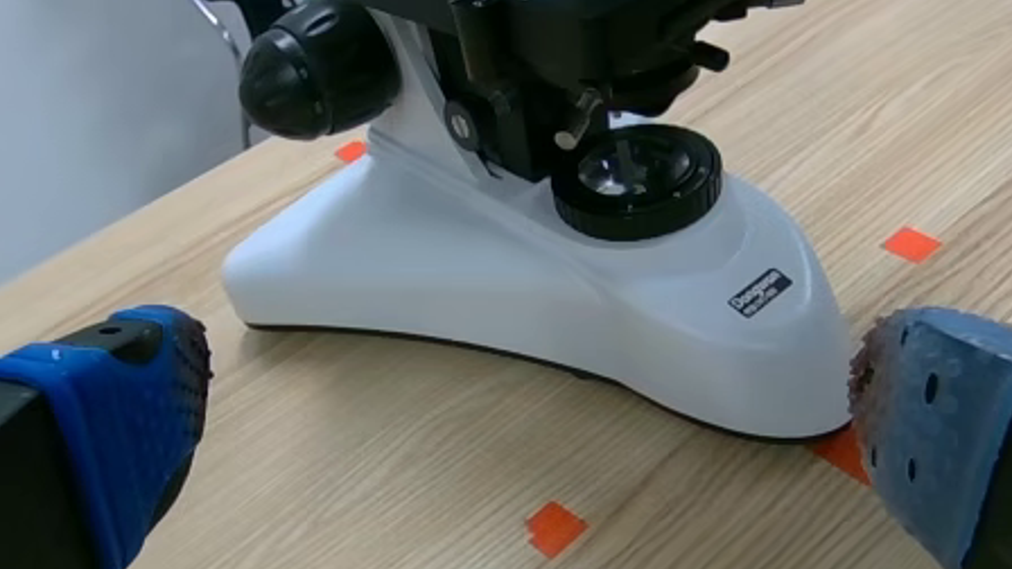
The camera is 0.278 m above the table.
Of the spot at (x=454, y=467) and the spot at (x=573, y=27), the spot at (x=573, y=27) is higher.
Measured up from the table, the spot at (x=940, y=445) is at 0.195 m.
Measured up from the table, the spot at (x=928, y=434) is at 0.194 m.
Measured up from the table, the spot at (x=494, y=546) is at 0.000 m.
